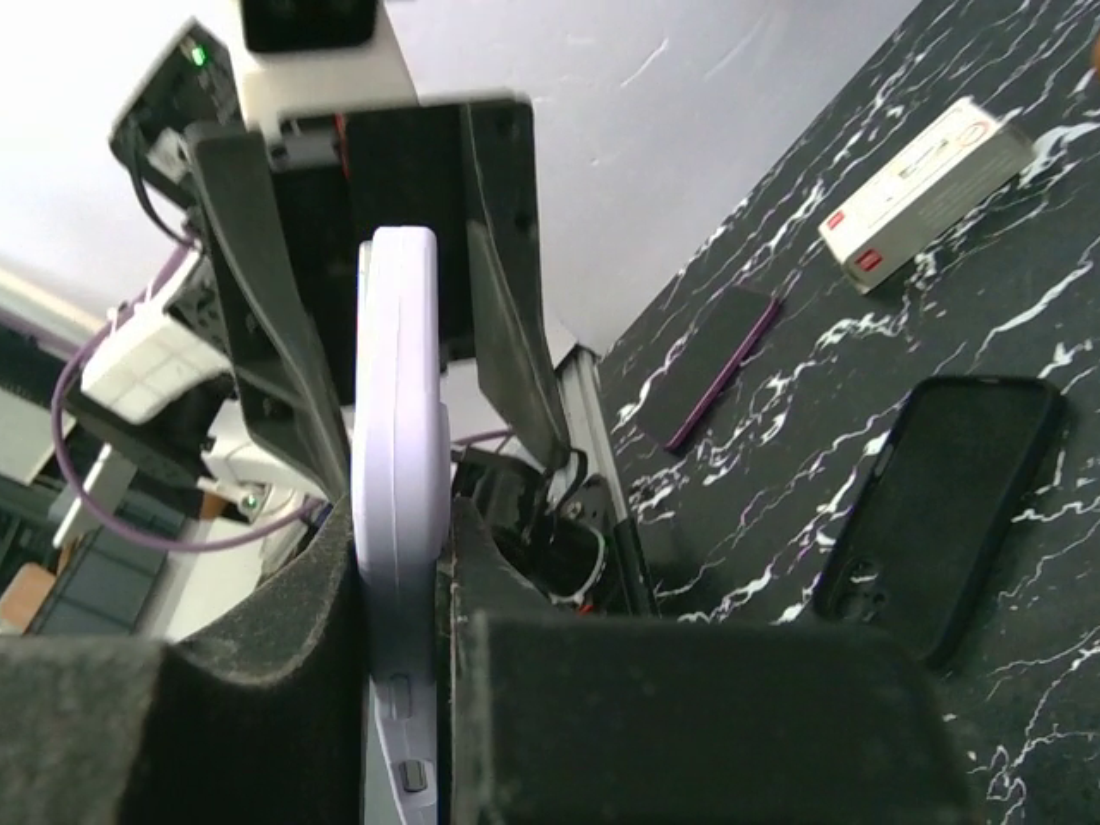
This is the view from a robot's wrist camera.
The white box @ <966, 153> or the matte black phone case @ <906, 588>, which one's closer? the matte black phone case
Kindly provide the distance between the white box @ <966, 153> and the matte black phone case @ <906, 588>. about 10 in
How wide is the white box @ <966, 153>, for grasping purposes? about 2 in
